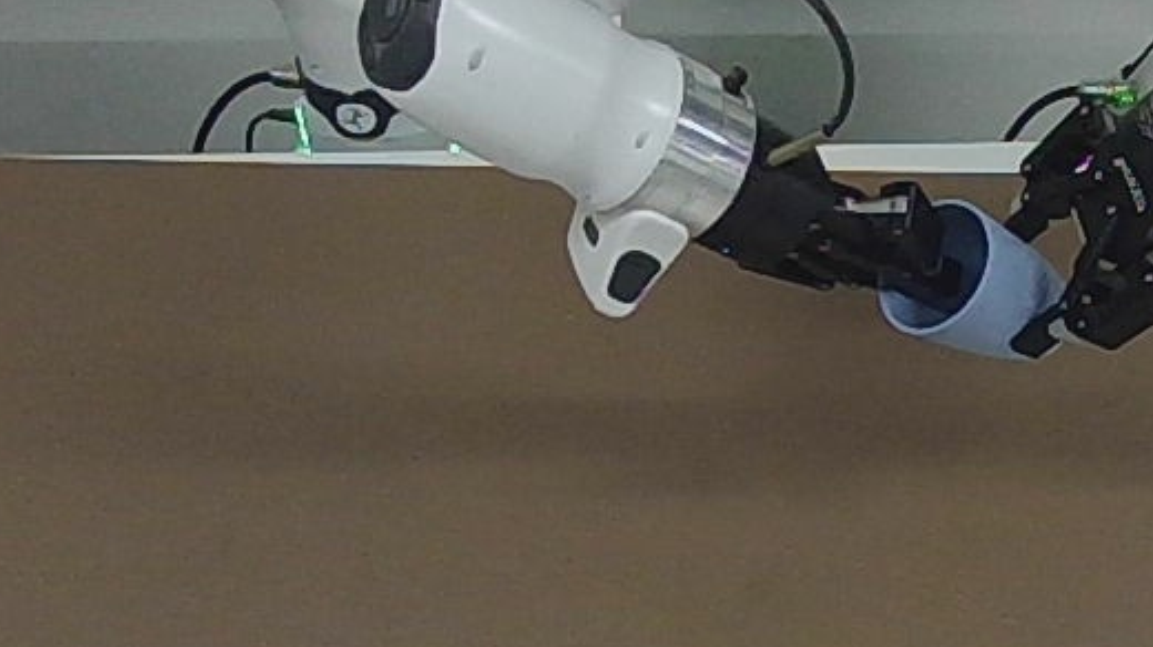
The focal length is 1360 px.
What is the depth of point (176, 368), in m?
1.10
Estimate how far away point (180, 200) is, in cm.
120.8
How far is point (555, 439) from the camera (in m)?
1.07
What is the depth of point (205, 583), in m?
0.98
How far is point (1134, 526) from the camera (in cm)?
102.7
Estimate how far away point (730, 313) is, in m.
1.14
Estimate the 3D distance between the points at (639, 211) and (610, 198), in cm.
1.6
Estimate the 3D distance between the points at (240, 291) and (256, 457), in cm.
17.6
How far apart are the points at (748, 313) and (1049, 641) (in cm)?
37.2
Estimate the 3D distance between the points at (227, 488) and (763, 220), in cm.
55.3
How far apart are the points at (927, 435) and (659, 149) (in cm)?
49.0
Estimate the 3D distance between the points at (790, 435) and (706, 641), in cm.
19.0
